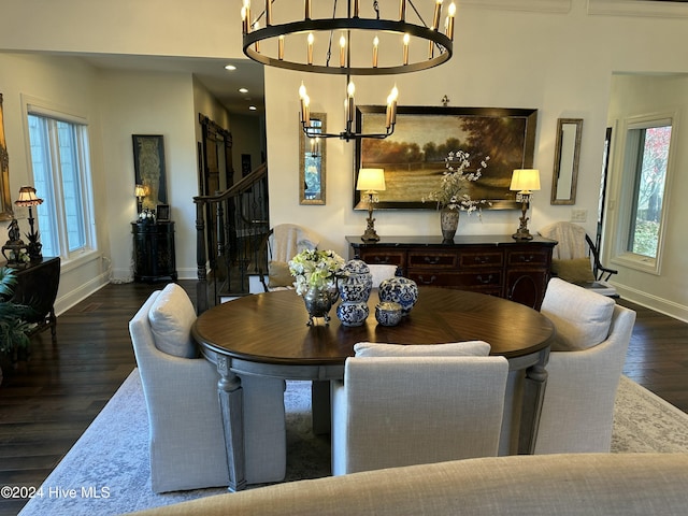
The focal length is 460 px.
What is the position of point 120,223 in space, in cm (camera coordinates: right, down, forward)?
(-317, -50, 655)

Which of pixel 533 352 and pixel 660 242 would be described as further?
pixel 660 242

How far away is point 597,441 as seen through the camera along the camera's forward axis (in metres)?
2.23

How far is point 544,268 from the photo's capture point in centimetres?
443

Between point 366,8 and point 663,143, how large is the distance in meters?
3.88

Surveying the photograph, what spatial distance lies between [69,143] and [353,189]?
3783 mm

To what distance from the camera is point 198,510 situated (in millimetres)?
755

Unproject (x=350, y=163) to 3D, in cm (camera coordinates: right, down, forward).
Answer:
(7, -93, 454)

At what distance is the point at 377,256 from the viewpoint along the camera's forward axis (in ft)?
13.8

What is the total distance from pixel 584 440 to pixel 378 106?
3.28 meters

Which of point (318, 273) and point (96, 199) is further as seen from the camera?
point (96, 199)

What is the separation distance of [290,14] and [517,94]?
2338 millimetres

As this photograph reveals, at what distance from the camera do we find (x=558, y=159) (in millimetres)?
4727

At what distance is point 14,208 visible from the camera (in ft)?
14.6

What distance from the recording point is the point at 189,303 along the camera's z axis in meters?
2.43

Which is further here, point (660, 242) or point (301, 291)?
point (660, 242)

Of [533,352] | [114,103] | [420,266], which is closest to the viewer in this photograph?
[533,352]

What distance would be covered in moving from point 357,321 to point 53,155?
4810 millimetres

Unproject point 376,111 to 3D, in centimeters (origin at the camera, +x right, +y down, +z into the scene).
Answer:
(31, -140, 440)

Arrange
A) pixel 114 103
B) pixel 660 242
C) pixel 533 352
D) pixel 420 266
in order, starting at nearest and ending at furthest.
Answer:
pixel 533 352, pixel 420 266, pixel 660 242, pixel 114 103

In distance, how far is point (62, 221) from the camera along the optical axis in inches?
214

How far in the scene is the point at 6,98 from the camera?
14.1 feet

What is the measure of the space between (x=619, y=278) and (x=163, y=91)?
21.7 ft
